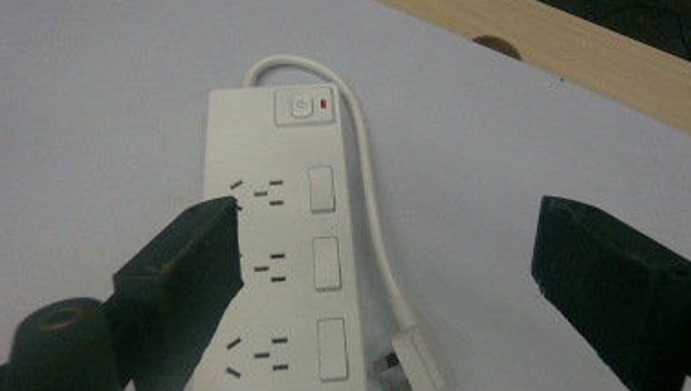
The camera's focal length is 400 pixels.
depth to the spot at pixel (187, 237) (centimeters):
7.5
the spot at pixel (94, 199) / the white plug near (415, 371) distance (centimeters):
22.0
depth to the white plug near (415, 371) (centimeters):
18.9
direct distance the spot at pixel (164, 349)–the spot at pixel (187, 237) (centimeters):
2.0
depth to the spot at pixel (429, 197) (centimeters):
25.8
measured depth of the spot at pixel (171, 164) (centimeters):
26.5
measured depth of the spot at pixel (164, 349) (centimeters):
6.5
